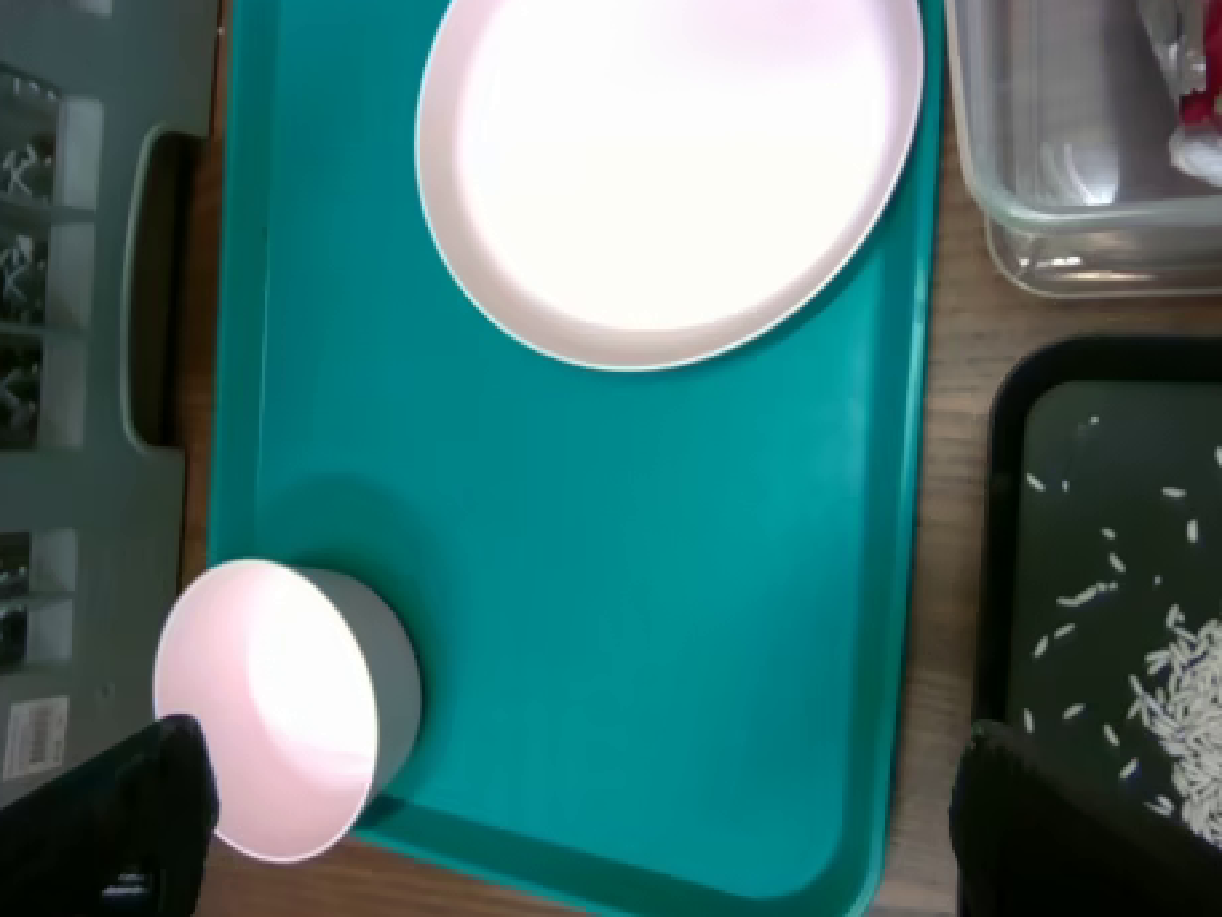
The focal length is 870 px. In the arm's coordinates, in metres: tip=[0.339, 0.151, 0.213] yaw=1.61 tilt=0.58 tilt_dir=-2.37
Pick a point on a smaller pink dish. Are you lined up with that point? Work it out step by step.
Smaller pink dish: pixel (284, 650)
Going straight down, the gripper lands at: (841, 547)
Error right in the image: about -0.236 m
Error up in the image: about -0.058 m
Image right, in the arm's axes = (cos(yaw), sin(yaw)) = (cos(1.61), sin(1.61)) = (-0.039, 0.999)
Image up, in the arm's axes = (-sin(yaw), cos(yaw)) = (-0.999, -0.039)
Move = error right * image right + error up * image up = -0.236 * (-0.039, 0.999) + (-0.058) * (-0.999, -0.039) = (0.067, -0.234) m
Target = tip + move = (0.339, 0.151) + (0.067, -0.234) = (0.406, -0.083) m
Length of the move = sqrt(0.067^2 + (-0.234)^2) = 0.243 m
Lined up (within 0.02 m)? 0.243 >= 0.02, so no
